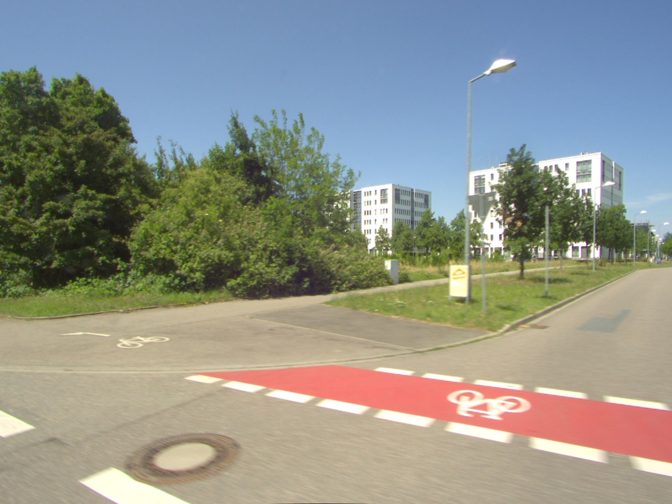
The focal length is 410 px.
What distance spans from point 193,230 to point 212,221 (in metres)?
0.84

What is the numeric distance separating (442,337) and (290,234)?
8.63 meters

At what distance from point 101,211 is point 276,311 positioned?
29.1 ft

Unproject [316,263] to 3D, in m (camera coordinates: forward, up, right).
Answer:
(15.68, -0.43, -0.76)

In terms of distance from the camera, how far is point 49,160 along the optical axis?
49.8 feet

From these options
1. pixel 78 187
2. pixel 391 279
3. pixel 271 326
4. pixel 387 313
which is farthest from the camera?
pixel 391 279

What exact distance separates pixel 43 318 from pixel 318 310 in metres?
6.71

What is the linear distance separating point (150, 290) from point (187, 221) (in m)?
2.88

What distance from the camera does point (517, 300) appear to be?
43.6ft

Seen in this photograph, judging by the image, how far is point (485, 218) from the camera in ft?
33.8

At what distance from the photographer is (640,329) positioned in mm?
9509

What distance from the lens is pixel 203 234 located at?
14117 millimetres

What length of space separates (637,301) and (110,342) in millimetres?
16991

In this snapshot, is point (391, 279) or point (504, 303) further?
point (391, 279)

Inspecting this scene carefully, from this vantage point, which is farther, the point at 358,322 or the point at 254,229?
the point at 254,229

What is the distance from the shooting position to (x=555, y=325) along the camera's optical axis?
1022cm

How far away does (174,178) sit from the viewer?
18.9 metres

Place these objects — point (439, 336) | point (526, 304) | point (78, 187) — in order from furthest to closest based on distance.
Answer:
point (78, 187)
point (526, 304)
point (439, 336)

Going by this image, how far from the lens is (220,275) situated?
1417cm

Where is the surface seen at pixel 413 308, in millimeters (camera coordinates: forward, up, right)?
(11498, -1523, 2133)

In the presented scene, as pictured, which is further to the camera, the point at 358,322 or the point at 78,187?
the point at 78,187

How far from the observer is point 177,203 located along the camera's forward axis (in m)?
17.6

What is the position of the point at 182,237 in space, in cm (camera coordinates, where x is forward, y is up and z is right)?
(1416, 50, -537)
